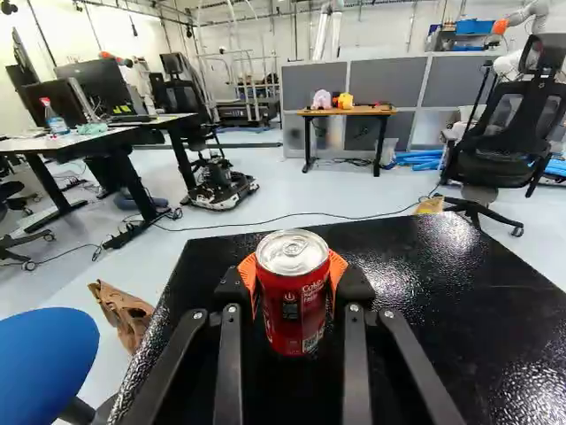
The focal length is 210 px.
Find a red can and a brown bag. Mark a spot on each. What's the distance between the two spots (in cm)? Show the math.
Red can: pixel (294, 260), depth ≈ 14.9 cm
Brown bag: pixel (128, 313), depth ≈ 78.3 cm
Difference across the image ≈ 69.4 cm
Depth difference = 78.3 − 14.9 = 63.4 cm
Total distance = √(difference across the image² + depth difference²) = √(69.4² + 63.4²) = 94.0 cm
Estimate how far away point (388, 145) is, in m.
2.645
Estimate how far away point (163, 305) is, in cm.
23.7
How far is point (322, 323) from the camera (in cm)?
18.2
